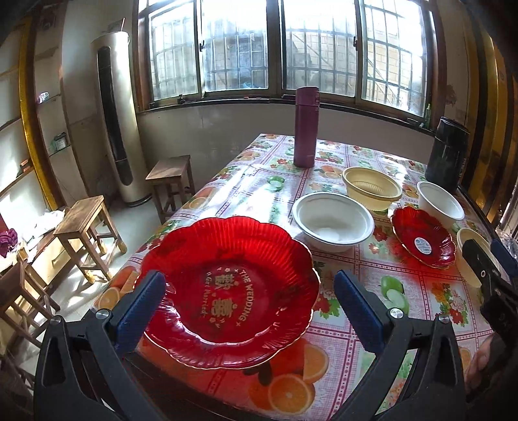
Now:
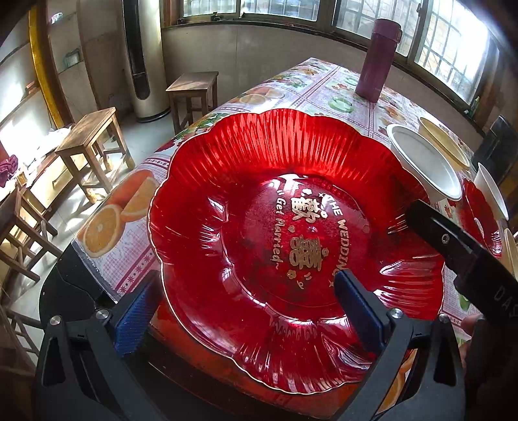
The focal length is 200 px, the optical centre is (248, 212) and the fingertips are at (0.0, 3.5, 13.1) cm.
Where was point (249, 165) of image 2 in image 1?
[189, 260]
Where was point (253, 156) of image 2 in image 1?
[191, 254]
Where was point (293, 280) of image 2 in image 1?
[213, 323]
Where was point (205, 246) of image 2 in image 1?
[163, 308]
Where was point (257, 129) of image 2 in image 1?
[189, 237]
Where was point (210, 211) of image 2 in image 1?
[166, 289]
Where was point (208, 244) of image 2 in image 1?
[165, 306]
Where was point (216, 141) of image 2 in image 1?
[167, 248]
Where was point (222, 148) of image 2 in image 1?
[171, 252]
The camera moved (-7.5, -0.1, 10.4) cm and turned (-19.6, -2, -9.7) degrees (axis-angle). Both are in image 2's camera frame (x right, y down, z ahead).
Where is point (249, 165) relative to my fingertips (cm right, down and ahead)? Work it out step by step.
Match in image 1: (189, 260)
Lens distortion: too large to triangulate
Depth by eye ≈ 16.0 cm
Right of the camera = (x − centre x) × depth / focal length = (249 − 248) × 16.0 / 200 = 0.1 cm
Down from the camera = (y − centre y) × depth / focal length = (165 − 212) × 16.0 / 200 = -3.8 cm
Offset = (right, down, depth) − fingertips = (0.1, -3.8, 16.0) − (0.0, 3.5, 13.1) = (0.1, -7.3, 2.9) cm
Would closing now pinch that exact spot? no
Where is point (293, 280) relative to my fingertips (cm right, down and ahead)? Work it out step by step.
Match in image 1: (213, 323)
Lens distortion: too large to triangulate
Depth by eye ≈ 12.1 cm
Right of the camera ≈ 2.8 cm
Down from the camera ≈ 4.4 cm
Offset = (right, down, depth) − fingertips = (2.8, 4.4, 12.1) − (0.0, 3.5, 13.1) = (2.8, 0.9, -1.0) cm
Would closing now pinch that exact spot? maybe
